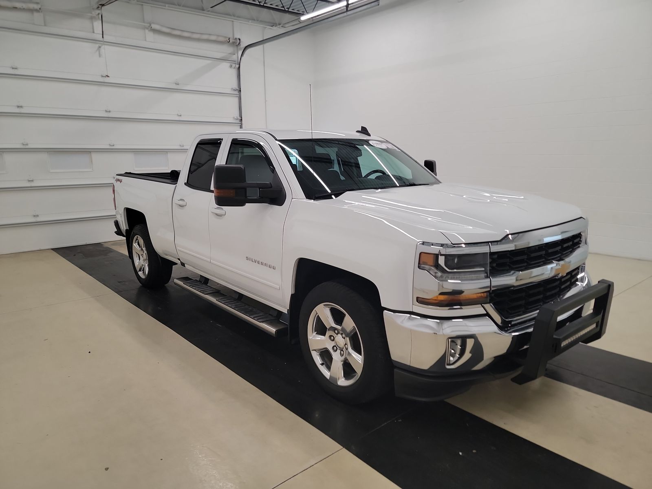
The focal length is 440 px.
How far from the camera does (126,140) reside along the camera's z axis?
8930mm

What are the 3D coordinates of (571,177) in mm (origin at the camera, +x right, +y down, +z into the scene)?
(4083, -1108, 7367)

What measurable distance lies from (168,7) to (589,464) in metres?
10.4

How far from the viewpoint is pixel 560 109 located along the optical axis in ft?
24.0

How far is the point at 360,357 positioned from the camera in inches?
105

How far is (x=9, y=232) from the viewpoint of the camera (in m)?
7.89

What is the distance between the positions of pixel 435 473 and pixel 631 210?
6391mm

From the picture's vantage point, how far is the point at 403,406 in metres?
2.89

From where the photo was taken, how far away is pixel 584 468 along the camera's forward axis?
2299mm

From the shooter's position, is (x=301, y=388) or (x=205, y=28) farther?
(x=205, y=28)

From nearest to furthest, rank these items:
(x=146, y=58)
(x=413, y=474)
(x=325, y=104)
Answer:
(x=413, y=474) → (x=146, y=58) → (x=325, y=104)

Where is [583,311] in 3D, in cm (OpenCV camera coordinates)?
(165, 43, 284)

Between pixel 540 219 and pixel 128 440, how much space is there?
2.72m

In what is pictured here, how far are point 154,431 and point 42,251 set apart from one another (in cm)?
694

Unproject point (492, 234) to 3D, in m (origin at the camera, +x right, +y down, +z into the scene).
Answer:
(0.87, -0.05, 2.30)

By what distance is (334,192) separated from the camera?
10.1 feet

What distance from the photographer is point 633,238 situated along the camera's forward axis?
6.87m

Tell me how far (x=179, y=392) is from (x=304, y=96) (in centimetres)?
1030

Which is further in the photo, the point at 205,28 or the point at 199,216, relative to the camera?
the point at 205,28

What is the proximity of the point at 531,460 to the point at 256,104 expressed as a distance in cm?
1030

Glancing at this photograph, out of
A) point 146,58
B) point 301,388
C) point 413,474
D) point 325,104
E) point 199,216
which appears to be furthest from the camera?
point 325,104

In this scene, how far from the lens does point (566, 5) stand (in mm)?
7055

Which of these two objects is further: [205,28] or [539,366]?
[205,28]
